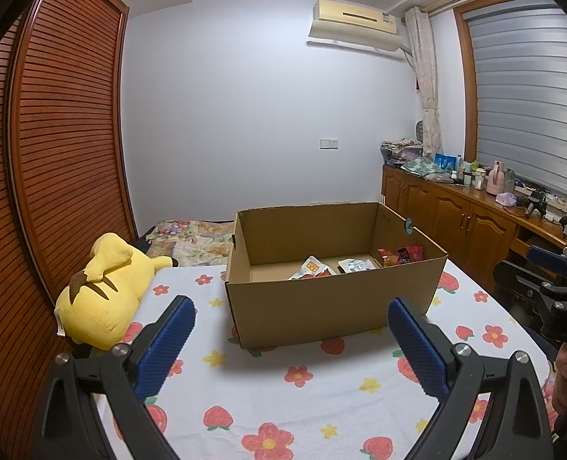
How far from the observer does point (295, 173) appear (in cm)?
216.9

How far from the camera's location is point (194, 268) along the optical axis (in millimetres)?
503

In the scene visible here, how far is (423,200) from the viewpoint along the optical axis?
66.16 inches

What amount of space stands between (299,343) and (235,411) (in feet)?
0.445

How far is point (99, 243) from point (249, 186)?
1658 millimetres

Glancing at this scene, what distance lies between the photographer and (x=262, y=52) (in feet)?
5.502

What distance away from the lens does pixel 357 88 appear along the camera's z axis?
1.908m

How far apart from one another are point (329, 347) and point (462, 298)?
0.942ft

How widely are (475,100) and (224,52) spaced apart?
2.161 meters

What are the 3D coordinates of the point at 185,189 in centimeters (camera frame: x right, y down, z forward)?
(-90.0, -36.6, 207.2)

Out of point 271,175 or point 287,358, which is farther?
point 271,175

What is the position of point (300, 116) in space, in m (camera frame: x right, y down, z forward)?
(0.146, -1.002, 1.963)

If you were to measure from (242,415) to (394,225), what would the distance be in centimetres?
40.7

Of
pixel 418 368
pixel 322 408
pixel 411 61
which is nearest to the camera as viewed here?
pixel 418 368

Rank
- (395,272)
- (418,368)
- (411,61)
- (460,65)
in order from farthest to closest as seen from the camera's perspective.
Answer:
(411,61) → (460,65) → (395,272) → (418,368)

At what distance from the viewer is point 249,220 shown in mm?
475

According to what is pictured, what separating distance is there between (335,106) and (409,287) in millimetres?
2075

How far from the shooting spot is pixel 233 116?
188.1 centimetres

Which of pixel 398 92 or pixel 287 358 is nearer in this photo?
pixel 287 358

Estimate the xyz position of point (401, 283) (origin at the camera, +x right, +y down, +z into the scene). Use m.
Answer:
(0.157, 0.072, 0.289)

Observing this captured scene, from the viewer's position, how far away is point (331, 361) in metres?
0.285

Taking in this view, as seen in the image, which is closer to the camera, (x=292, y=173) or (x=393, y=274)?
(x=393, y=274)

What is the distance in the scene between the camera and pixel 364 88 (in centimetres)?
191.3
